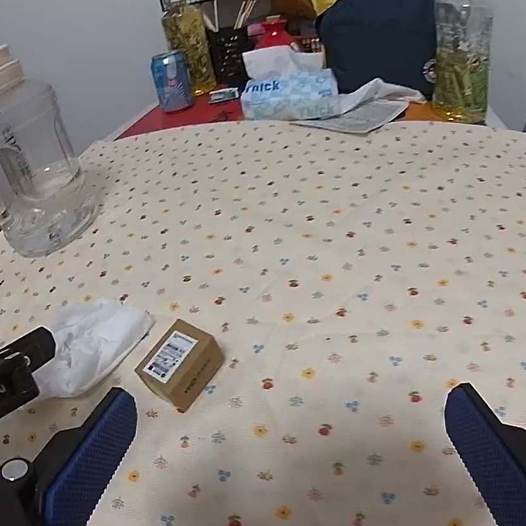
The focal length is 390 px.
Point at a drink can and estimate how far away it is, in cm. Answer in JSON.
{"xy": [171, 80], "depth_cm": 62.3}
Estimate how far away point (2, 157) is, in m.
0.298
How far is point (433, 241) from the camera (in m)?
0.316
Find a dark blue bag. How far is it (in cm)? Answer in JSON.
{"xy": [378, 30], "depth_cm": 51.8}
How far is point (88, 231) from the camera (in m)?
0.392
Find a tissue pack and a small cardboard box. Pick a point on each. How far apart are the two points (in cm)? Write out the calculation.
Tissue pack: at (289, 93), depth ≈ 51.1 cm
Small cardboard box: at (180, 361), depth ≈ 22.1 cm
Offset across the image ≈ 31.5 cm
Depth offset = 51.1 - 22.1 = 29.0 cm
Distance = √(offset across the image² + depth offset²) = √(31.5² + 29.0²) = 42.8 cm
